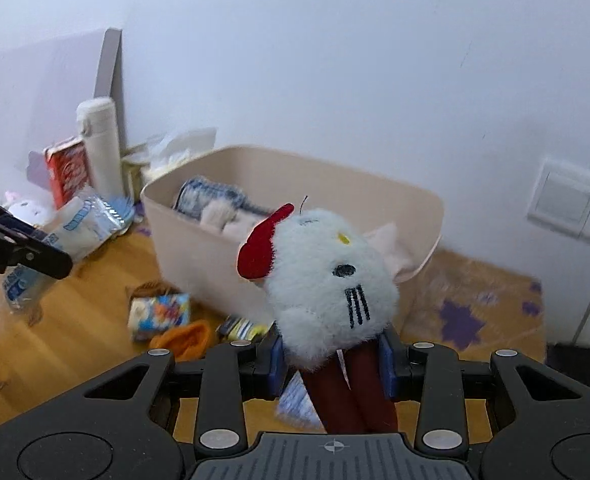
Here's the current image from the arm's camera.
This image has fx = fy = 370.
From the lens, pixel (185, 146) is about 59.3cm away.
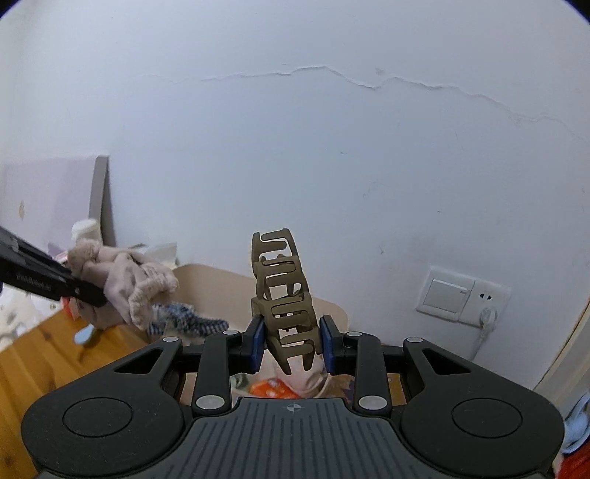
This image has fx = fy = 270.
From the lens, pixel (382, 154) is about 39.5cm away.
